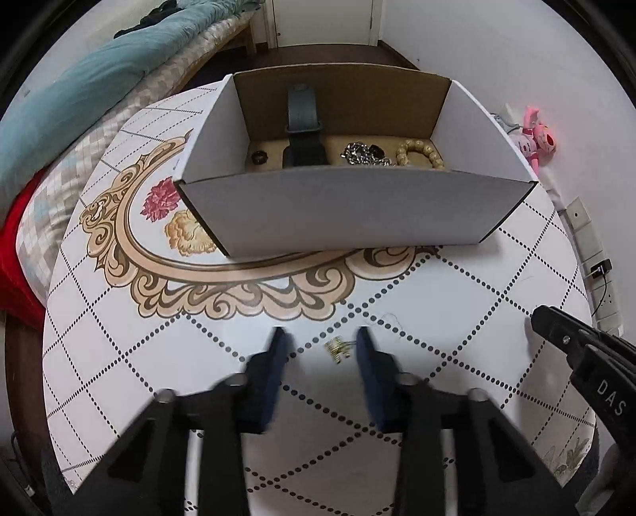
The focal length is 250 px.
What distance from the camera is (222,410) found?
6.1cm

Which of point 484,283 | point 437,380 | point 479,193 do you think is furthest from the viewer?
point 484,283

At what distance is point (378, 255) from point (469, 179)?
7.2cm

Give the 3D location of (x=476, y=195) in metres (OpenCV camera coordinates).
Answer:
(0.076, -0.036, 0.097)

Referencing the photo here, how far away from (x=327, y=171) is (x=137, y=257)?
0.155 meters

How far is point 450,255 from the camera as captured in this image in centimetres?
14.4

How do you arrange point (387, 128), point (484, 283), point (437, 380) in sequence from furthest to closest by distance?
point (387, 128)
point (484, 283)
point (437, 380)

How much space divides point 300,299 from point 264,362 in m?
0.051

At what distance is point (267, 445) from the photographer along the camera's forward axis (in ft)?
0.338

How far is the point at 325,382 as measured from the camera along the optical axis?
0.384ft

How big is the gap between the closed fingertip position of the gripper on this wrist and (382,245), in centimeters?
6.3

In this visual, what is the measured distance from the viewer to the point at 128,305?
0.432 feet

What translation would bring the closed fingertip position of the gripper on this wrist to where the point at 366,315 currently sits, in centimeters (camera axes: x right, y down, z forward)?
(2.6, -0.9, 0.0)

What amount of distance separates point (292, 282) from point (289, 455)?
9.9 cm

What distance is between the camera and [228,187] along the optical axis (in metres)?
0.087

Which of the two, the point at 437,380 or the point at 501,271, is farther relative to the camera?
the point at 501,271

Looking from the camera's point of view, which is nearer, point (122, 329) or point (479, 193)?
point (479, 193)

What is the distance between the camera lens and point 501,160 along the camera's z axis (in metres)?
0.105

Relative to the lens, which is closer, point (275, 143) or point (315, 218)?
point (315, 218)

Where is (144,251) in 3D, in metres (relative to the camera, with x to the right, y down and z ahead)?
(-0.131, -0.014, 0.148)

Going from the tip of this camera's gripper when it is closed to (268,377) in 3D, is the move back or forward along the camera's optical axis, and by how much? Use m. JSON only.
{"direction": "back", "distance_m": 0.049}

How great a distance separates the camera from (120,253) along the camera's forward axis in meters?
0.147

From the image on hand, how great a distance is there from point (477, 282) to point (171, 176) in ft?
0.841

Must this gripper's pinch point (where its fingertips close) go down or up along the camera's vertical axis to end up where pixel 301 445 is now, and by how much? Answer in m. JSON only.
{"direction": "down", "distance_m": 0.057}

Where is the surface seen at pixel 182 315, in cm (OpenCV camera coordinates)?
(-8.4, 2.8, 13.0)

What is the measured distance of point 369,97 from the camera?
15.2 centimetres

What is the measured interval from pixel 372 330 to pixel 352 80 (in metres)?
0.172
